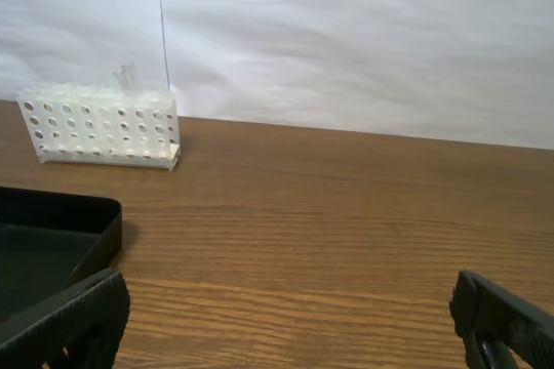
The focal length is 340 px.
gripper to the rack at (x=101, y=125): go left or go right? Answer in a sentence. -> To bring the tool in line with the rack at (x=101, y=125), nudge it left.
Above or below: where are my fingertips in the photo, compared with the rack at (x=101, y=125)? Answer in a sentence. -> The fingertips appear below the rack at (x=101, y=125) in the photo.
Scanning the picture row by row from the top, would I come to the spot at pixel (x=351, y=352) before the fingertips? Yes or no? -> No.
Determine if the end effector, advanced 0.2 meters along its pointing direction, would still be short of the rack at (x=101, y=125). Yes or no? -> yes
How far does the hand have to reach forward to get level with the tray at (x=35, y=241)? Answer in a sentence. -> For the fingertips to be even with the tray at (x=35, y=241), the arm must advance 0.187 meters.
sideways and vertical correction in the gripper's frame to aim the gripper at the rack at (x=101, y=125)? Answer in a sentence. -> The sideways and vertical offset from the gripper's axis to the rack at (x=101, y=125) is 0.247 meters left and 0.059 meters down.
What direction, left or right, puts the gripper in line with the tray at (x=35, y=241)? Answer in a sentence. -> In this image, the tray at (x=35, y=241) sits on the gripper's left.
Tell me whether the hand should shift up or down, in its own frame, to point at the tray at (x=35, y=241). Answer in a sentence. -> For pointing at the tray at (x=35, y=241), the required vertical shift in the gripper frame is down.
